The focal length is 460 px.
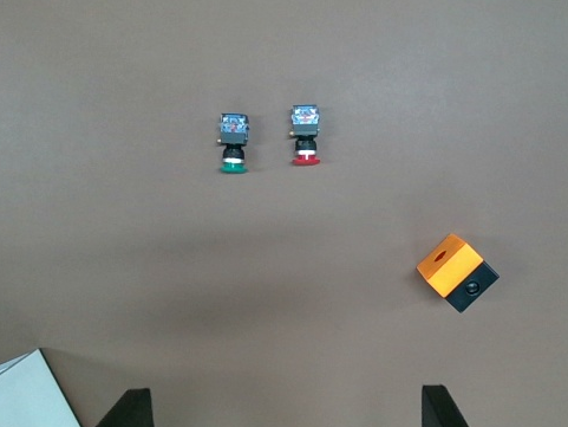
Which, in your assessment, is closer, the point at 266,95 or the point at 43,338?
the point at 266,95

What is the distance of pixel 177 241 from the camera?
69.2 centimetres

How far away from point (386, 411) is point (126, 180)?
1.740 feet

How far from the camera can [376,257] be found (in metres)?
0.67

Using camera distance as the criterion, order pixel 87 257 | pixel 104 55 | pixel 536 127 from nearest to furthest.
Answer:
1. pixel 536 127
2. pixel 104 55
3. pixel 87 257

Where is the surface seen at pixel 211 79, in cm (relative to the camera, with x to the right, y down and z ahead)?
(-9.9, -18.6, 65.3)

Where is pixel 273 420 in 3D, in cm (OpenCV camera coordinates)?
(-1.7, 33.0, 72.1)

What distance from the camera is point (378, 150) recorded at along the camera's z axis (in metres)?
0.64

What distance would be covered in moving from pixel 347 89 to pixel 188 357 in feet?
1.54

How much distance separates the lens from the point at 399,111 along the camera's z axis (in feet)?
2.08

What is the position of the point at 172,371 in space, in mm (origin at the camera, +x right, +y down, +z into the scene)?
(-174, 250, 725)

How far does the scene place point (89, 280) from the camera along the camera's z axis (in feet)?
2.35

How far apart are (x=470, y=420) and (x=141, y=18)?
771mm

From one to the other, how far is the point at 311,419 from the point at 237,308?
21.6 centimetres

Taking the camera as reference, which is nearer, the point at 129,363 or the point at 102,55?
the point at 102,55

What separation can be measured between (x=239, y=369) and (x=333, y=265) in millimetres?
224

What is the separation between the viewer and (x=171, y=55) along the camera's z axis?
653 mm

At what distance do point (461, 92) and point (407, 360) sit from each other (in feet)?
1.32

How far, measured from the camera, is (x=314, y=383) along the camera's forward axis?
705 mm

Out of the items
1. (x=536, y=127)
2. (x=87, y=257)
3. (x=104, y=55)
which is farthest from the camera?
(x=87, y=257)

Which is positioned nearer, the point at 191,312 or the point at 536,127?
the point at 536,127

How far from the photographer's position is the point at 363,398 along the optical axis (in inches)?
27.59

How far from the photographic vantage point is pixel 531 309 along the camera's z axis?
653 millimetres
